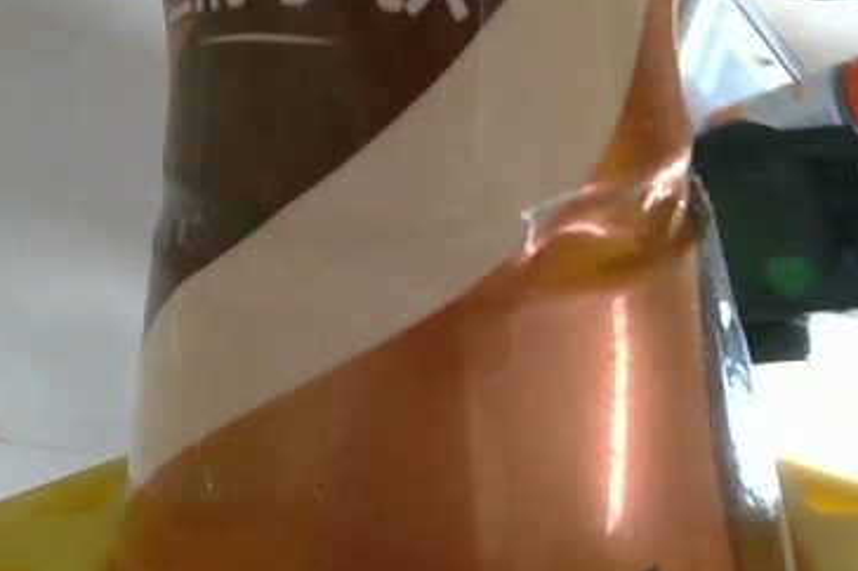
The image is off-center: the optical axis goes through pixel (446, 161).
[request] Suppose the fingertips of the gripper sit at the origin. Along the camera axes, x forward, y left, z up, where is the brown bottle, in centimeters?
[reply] -3.3, 0.1, 1.3
